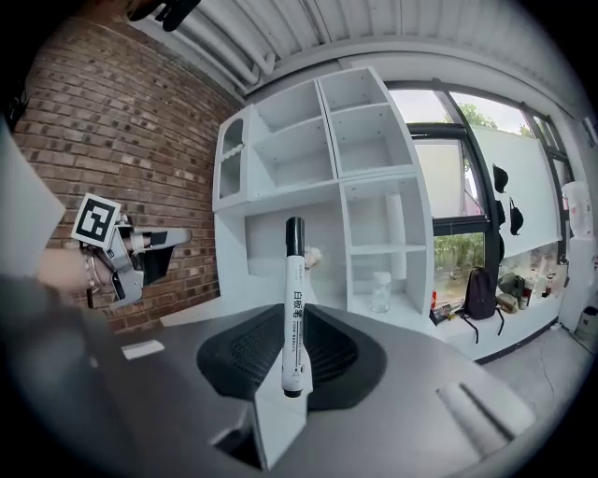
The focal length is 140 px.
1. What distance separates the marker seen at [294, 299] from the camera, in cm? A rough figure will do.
approx. 11 cm
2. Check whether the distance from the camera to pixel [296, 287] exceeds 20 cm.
no
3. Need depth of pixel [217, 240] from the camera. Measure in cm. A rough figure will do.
approx. 75 cm
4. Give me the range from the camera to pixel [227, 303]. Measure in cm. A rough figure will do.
approx. 65 cm
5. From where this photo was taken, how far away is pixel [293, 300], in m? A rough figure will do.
approx. 0.11 m
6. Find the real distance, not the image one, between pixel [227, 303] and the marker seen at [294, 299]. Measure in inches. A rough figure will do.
approx. 28 in
